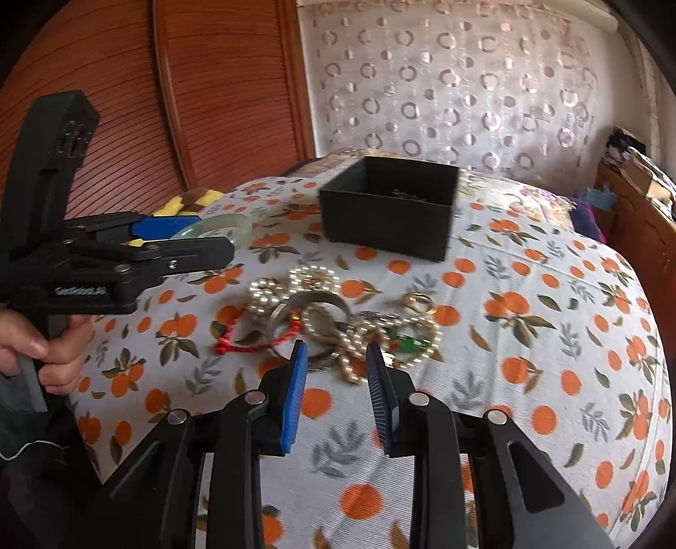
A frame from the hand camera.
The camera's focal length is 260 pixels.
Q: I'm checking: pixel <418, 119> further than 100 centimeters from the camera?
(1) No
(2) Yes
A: (2)
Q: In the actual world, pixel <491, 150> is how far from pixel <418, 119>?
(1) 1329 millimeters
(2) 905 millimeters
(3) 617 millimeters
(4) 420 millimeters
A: (3)
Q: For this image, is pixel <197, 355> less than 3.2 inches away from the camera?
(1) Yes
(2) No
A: (2)
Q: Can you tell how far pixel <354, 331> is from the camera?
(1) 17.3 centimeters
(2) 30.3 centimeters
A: (1)
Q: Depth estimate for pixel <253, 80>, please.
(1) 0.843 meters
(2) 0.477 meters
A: (1)
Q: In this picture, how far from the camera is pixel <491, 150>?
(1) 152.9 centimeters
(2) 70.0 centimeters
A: (1)
